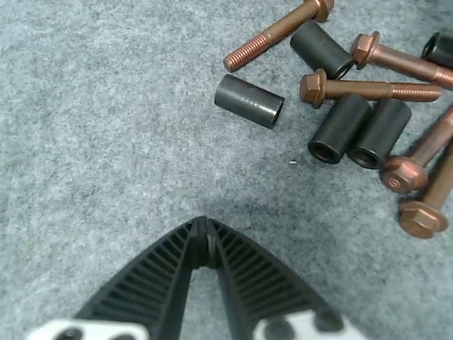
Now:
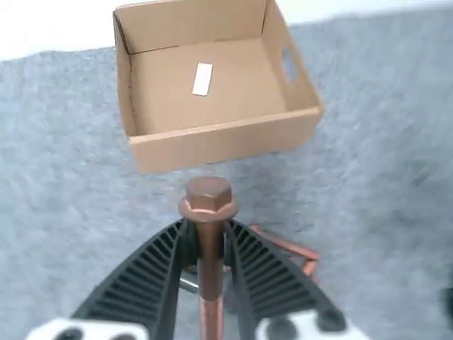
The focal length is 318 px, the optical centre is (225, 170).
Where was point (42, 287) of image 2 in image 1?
[20, 98]
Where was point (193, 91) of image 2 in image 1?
out of view
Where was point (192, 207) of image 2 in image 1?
moved
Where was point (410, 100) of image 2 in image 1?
out of view
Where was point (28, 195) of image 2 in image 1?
out of view
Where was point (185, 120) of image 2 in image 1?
out of view
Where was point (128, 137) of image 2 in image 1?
out of view
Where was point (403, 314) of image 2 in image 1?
out of view
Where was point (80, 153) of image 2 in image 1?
out of view
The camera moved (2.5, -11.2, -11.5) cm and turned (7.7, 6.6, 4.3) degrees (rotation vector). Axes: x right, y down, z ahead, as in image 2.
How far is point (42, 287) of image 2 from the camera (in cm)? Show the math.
Match in image 1: (20, 98)
Lens distortion: small
Without the rotation = (20, 98) rotated by (-7.7, -6.6, -4.3) degrees = (-35, 155)
Shift in y = 155 - 287 = -132 px
Pixels from centre = 155 - 170 = -15 px
Depth = (focal length · move down - pixels from centre · move ahead) / shift = (318 · (-11.2) - (-15) · (-11.5)) / (-132) = (-3561.6 - 172.5) / (-132) = -3734.1 / (-132) = 28.3 cm
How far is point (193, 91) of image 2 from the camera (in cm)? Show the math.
Match in image 1: out of view, so can't triangulate
Depth by eye ≈ 39.4 cm
